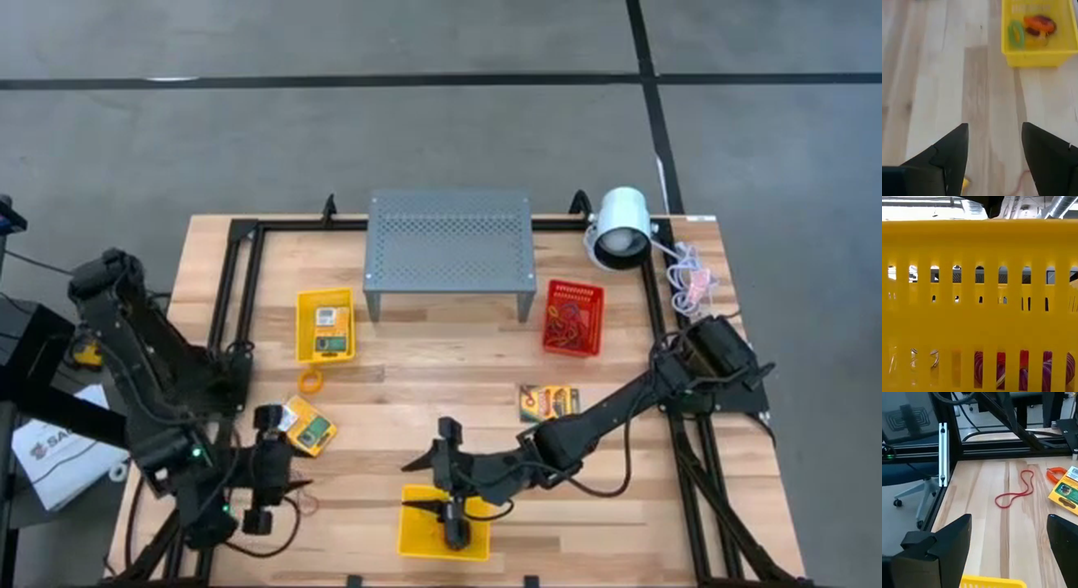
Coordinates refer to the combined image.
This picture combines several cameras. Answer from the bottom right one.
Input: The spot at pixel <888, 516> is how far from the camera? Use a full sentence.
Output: The range from the camera to the spot at pixel <888, 516> is 1.569 metres.
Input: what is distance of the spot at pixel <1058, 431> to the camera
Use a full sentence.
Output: The distance from the camera to the spot at pixel <1058, 431> is 0.531 metres.
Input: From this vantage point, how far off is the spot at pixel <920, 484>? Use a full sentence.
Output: The photo places the spot at pixel <920, 484> at a depth of 1.602 metres.
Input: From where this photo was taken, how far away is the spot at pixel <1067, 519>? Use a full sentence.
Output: The spot at pixel <1067, 519> lies at roughly 0.302 metres from the camera.
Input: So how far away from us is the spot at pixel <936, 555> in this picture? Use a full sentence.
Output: The estimated depth of the spot at pixel <936, 555> from the camera is 0.060 metres.
